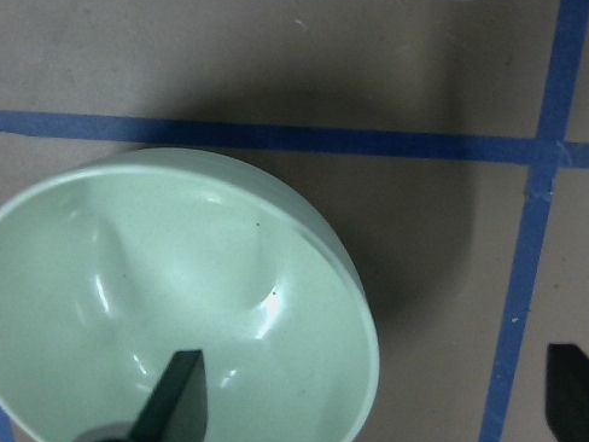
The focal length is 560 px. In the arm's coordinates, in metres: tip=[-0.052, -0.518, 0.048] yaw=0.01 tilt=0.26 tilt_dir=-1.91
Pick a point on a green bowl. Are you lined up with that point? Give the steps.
Green bowl: pixel (139, 256)
Where the gripper would land: (372, 339)
Offset right in the image ≈ -0.095 m
Offset up in the image ≈ -0.006 m (measured parallel to the ground, though from here the point appears above the landing spot)
Image right, in the arm's axes = (cos(yaw), sin(yaw)) = (cos(0.01), sin(0.01)) = (1.000, 0.010)
Image up, in the arm's axes = (-sin(yaw), cos(yaw)) = (-0.010, 1.000)
Move = offset right × image right + offset up × image up = -0.095 × (1.000, 0.010) + (-0.006) × (-0.010, 1.000) = (-0.095, -0.007) m
Goal = tip + move = (-0.052, -0.518) + (-0.095, -0.007) = (-0.147, -0.525) m
Distance to move = √((-0.095)² + (-0.007)²) = 0.095 m
Lined up (within 0.02 m)? 0.095 ≥ 0.02, so no
